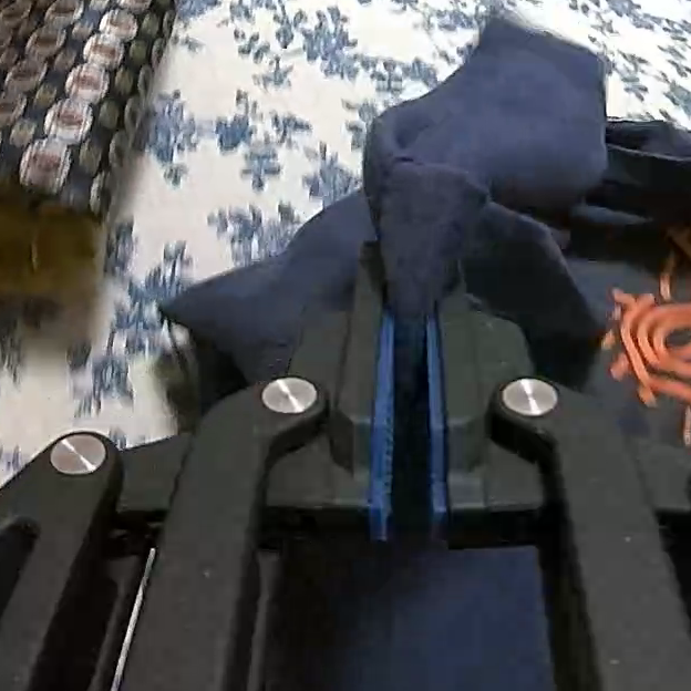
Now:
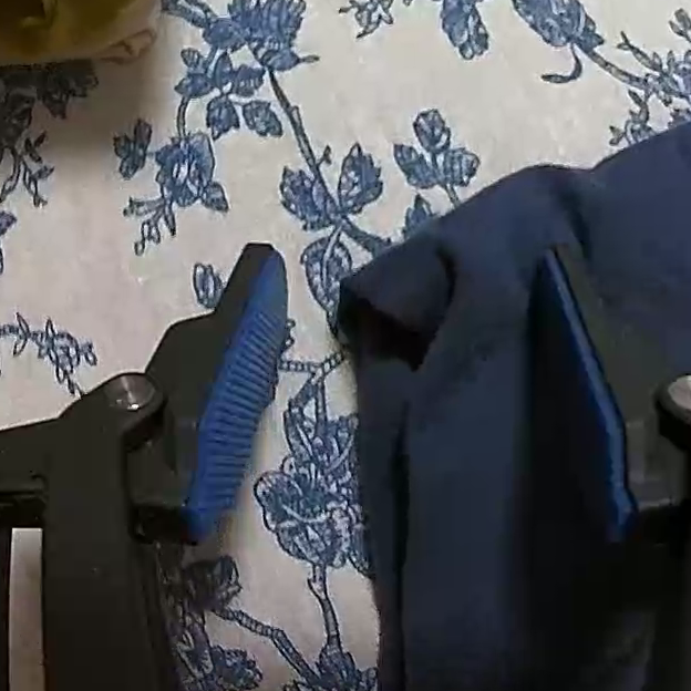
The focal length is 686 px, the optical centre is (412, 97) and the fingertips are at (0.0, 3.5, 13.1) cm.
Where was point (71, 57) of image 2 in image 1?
[45, 295]
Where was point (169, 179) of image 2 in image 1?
[100, 379]
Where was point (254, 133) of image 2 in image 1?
[153, 359]
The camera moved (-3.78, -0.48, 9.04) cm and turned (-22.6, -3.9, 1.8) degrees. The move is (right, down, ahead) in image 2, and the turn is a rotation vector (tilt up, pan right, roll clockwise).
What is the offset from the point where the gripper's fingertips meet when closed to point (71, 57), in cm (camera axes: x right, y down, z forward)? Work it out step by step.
Match in image 1: (45, 295)
Lens distortion: too large to triangulate
Estimated depth ≈ 13.7 cm
Right of the camera ≈ -7.5 cm
Down from the camera ≈ -0.9 cm
From the fingertips = (right, down, depth) - fingertips = (-7.5, -0.9, 13.7) - (0.0, 3.5, 13.1) = (-7.5, -4.4, 0.6) cm
Would closing now pinch that exact spot? no
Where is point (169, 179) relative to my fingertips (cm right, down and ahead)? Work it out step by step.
Match in image 1: (100, 379)
Lens distortion: too large to triangulate
Estimated depth ≈ 13.8 cm
Right of the camera ≈ -5.1 cm
Down from the camera ≈ 1.7 cm
From the fingertips = (right, down, depth) - fingertips = (-5.1, 1.7, 13.8) - (0.0, 3.5, 13.1) = (-5.1, -1.8, 0.7) cm
Would closing now pinch that exact spot? no
